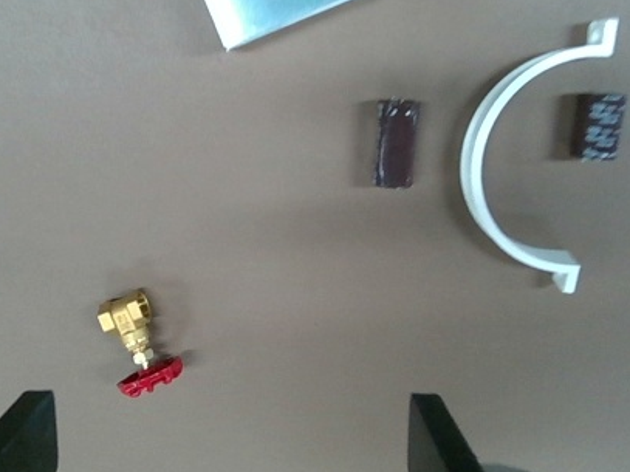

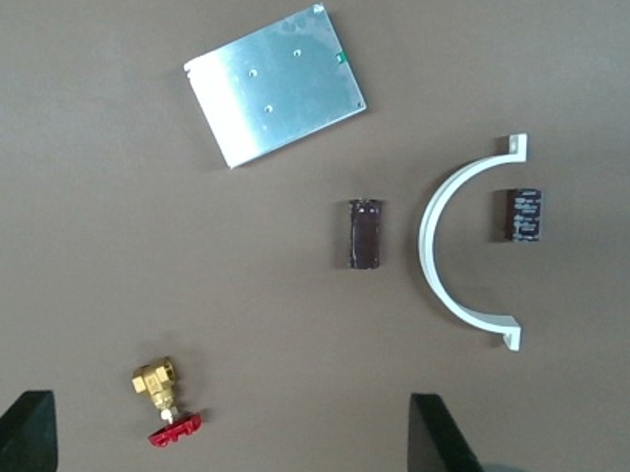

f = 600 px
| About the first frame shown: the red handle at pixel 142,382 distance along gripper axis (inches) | 11 |
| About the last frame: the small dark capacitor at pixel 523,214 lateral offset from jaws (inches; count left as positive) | -9 |
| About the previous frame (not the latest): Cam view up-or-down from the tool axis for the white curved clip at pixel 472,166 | up |
